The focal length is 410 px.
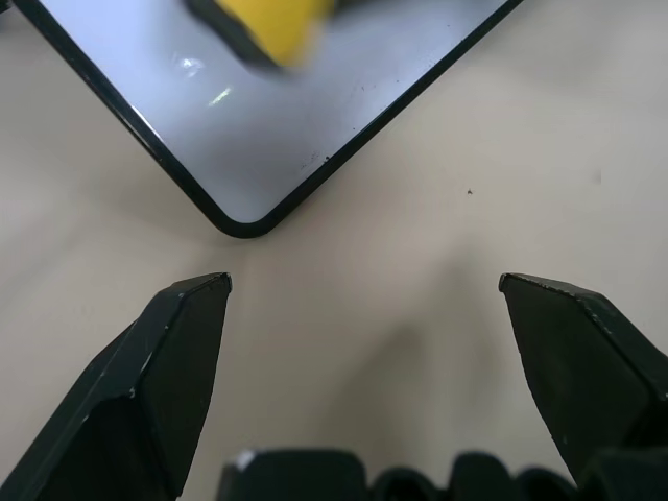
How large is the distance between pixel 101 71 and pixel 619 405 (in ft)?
0.430

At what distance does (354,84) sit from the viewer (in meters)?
0.131

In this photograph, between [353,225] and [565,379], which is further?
[353,225]

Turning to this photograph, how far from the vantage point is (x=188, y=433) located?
0.073 meters

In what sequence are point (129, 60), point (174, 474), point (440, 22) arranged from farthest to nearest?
point (440, 22) → point (129, 60) → point (174, 474)

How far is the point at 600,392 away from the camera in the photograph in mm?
67

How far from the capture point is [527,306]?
0.304 feet

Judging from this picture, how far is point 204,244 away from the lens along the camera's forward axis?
0.127 m

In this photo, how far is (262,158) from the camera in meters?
0.120

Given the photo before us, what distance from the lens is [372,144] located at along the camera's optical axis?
0.462 ft

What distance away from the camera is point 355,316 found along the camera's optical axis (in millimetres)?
121

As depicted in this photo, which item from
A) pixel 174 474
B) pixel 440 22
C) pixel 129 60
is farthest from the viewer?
pixel 440 22

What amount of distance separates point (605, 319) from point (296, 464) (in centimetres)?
5.7

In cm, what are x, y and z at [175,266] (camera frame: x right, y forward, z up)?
(-4.8, 12.3, -0.5)

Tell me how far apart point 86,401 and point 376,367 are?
7.6cm

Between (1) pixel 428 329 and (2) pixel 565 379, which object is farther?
(1) pixel 428 329

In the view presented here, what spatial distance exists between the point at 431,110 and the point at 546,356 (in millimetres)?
98

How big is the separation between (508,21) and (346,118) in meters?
0.090

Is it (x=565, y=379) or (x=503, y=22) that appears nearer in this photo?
(x=565, y=379)

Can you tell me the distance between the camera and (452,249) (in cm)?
13.2

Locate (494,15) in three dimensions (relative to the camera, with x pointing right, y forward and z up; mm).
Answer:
(62, 160, 93)

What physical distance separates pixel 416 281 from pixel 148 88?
9.3 centimetres

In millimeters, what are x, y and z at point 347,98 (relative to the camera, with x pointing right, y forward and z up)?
(4, 131, 49)
